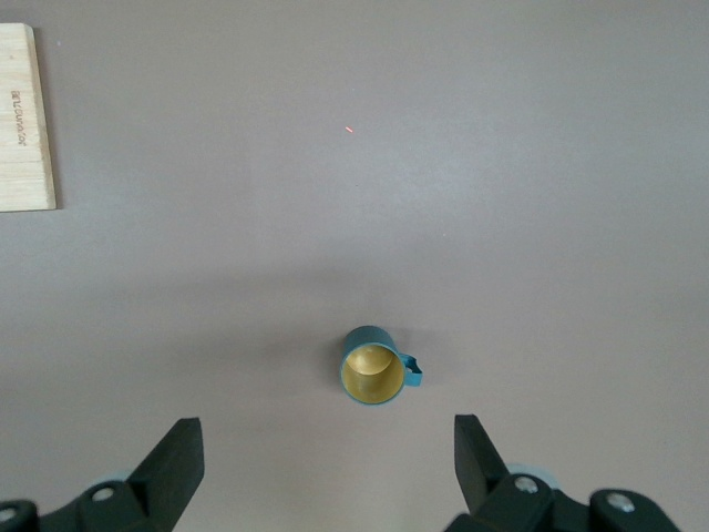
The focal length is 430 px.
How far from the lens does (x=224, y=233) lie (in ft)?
1.966

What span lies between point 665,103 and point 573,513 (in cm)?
66.9

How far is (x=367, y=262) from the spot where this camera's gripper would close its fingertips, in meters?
0.447

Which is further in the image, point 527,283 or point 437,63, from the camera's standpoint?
point 527,283

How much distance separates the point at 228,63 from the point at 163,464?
22.47 inches

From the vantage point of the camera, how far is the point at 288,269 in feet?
1.988

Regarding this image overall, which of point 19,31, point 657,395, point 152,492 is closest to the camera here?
point 152,492

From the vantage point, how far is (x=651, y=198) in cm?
59.6

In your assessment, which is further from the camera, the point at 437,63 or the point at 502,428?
the point at 502,428

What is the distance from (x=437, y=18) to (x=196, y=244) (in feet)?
1.469

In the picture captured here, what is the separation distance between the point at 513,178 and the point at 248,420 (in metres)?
0.516

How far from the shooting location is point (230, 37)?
0.567 metres

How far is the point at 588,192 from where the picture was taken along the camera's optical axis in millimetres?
595

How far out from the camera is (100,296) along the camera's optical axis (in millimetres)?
608

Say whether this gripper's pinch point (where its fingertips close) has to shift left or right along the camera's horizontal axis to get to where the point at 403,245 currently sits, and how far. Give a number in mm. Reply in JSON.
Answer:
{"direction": "right", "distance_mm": 76}

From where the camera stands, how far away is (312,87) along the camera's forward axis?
0.575 m

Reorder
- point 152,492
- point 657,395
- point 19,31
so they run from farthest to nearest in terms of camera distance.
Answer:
point 657,395, point 19,31, point 152,492

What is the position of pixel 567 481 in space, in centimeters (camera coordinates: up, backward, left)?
(-32.6, -64.9, -32.1)

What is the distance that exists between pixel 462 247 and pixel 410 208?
9.2 centimetres

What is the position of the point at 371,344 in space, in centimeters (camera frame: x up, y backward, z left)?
(-9.9, -55.5, -1.9)

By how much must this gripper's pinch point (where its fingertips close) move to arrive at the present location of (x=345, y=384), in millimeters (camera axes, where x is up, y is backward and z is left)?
(-92, -395, 5)

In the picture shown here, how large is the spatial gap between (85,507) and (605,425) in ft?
2.347

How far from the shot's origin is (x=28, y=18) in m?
0.561

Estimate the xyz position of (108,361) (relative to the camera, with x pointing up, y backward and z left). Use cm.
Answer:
(-13.7, -62.0, 36.3)

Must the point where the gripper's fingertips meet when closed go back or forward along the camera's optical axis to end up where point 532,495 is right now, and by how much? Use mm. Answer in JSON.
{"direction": "back", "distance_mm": 64}

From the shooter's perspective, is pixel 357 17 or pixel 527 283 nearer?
pixel 357 17

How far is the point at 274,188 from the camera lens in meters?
0.592
